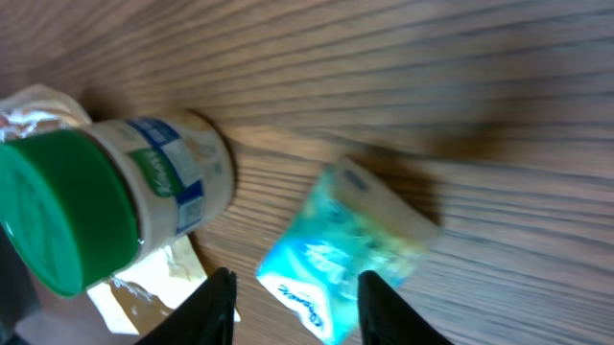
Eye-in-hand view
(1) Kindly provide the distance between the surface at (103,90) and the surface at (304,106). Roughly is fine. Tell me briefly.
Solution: They're about 6 inches apart.
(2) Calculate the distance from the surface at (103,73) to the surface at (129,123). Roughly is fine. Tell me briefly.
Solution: About 4 inches.
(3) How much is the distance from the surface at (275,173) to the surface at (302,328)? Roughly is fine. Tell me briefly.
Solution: Approximately 4 inches.
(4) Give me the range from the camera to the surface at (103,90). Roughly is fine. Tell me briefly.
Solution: 8 inches from the camera.
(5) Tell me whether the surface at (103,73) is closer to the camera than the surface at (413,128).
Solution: nope
